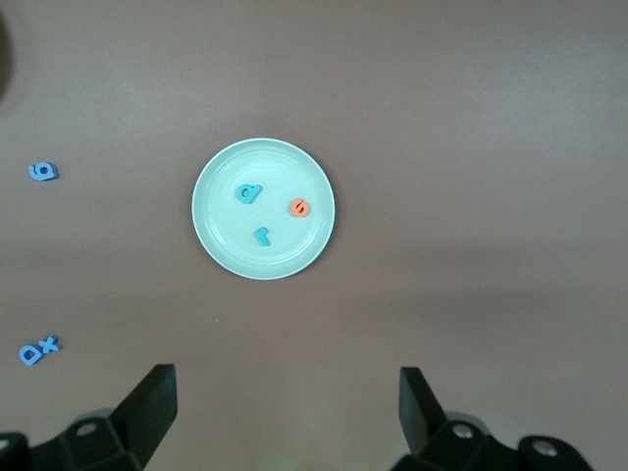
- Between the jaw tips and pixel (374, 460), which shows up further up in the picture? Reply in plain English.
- In the picture, the jaw tips appear further up.
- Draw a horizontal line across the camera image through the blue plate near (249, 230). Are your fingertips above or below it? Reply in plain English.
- In the camera image, the fingertips are below the blue plate near (249, 230).
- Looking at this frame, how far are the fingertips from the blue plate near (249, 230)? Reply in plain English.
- Measured from the fingertips, the blue plate is 0.404 metres away.
